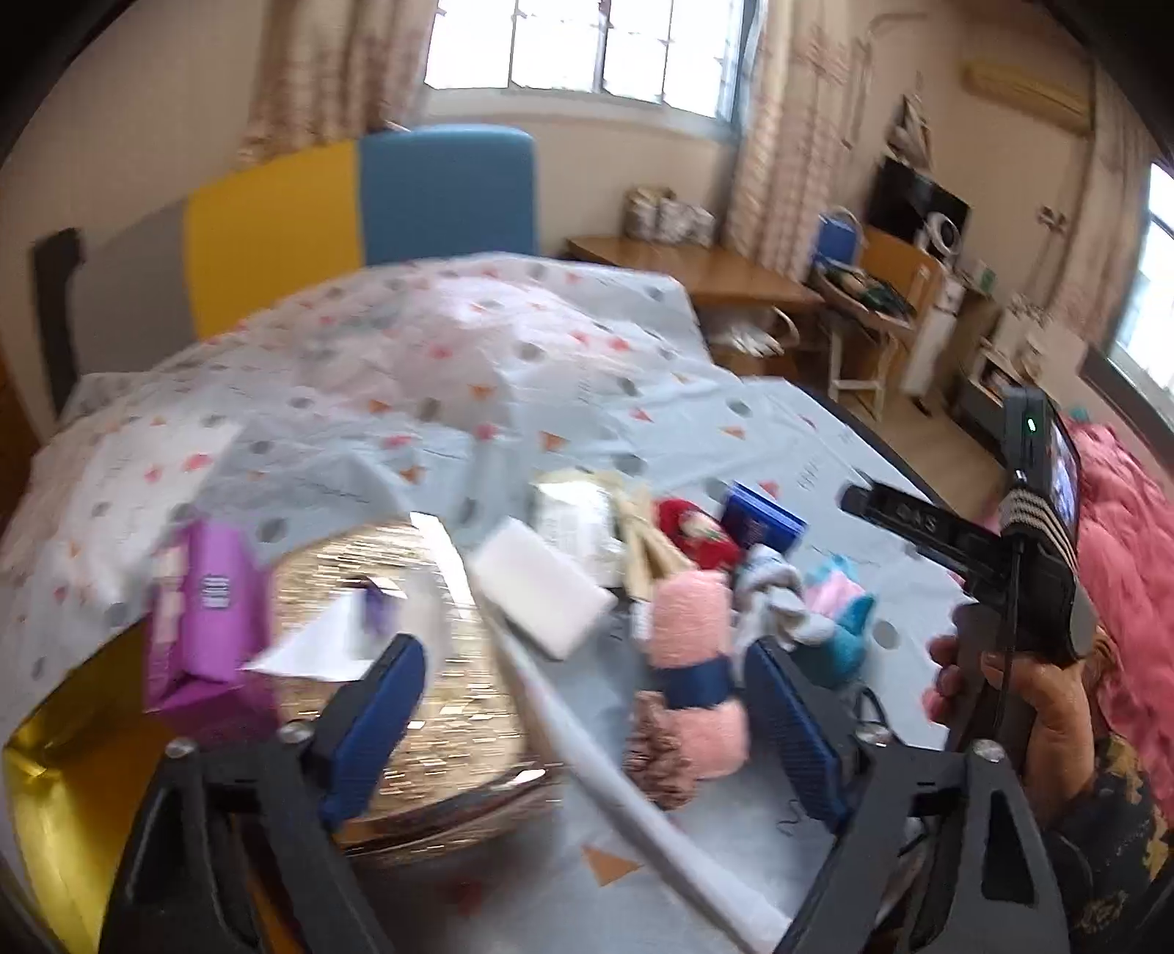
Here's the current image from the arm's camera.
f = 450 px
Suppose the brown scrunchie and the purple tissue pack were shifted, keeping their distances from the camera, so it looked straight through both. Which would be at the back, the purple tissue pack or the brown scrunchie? the brown scrunchie
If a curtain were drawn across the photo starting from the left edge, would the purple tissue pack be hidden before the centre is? yes
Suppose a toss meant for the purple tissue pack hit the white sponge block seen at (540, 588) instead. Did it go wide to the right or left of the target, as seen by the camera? right
